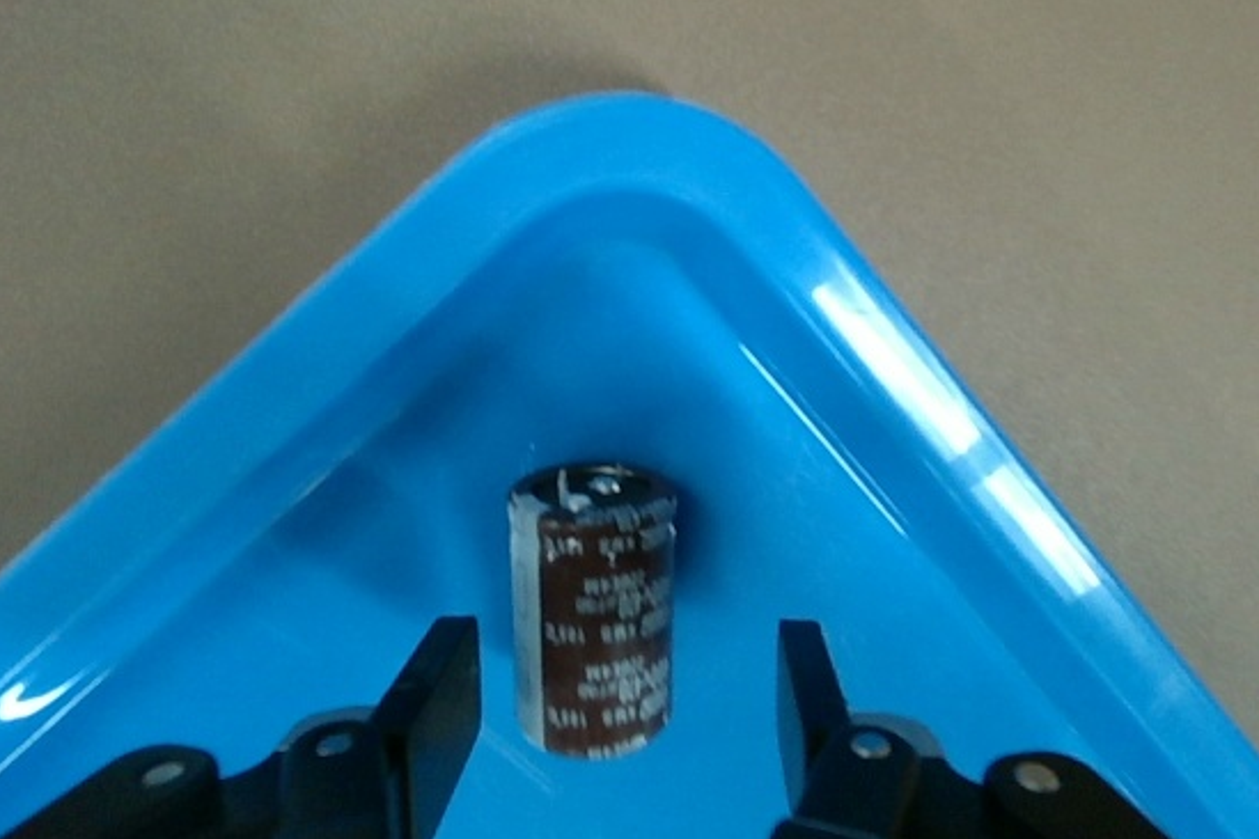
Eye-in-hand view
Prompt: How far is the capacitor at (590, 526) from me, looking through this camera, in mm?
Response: 147 mm.

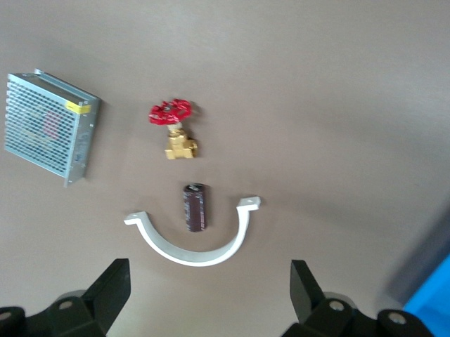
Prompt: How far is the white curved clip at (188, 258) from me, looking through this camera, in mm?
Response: 411 mm.

